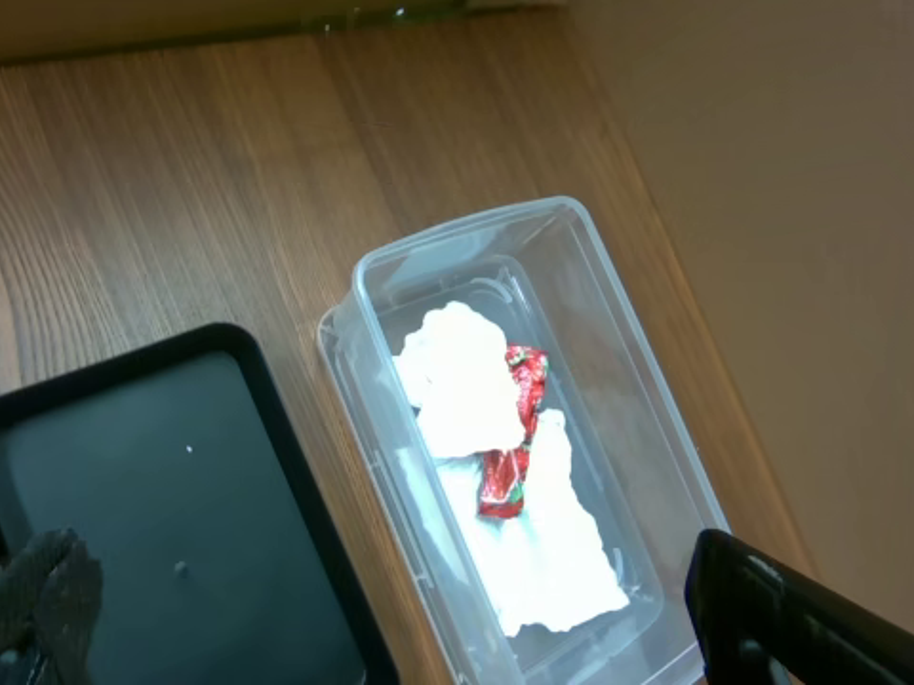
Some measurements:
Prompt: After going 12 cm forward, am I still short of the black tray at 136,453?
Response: yes

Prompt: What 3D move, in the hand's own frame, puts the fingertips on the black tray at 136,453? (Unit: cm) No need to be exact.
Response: 16 cm left, 16 cm down, 25 cm forward

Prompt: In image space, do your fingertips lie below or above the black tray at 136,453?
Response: below

